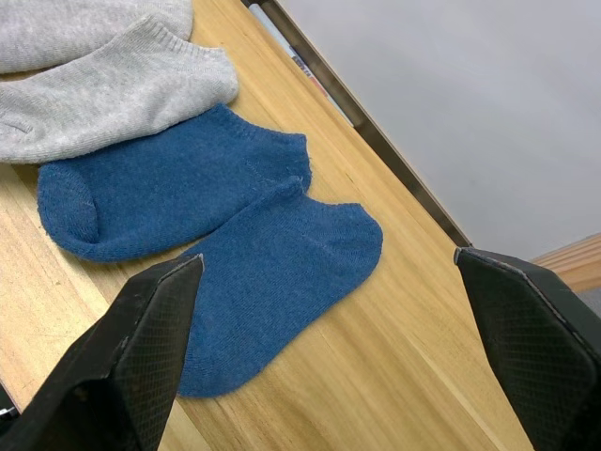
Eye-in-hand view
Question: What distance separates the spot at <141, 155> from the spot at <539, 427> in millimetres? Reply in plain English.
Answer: Approximately 241 millimetres.

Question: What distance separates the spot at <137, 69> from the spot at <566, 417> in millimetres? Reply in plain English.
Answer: Approximately 306 millimetres.

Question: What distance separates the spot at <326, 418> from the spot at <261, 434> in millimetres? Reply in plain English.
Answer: Approximately 39 millimetres.

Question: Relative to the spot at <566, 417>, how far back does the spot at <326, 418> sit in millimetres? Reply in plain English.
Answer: It's 142 millimetres farther away.

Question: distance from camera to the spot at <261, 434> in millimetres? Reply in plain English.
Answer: About 188 millimetres.

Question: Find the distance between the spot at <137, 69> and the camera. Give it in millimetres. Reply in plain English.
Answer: 270 millimetres, roughly.

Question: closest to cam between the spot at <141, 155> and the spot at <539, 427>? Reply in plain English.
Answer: The spot at <539, 427> sits closer.

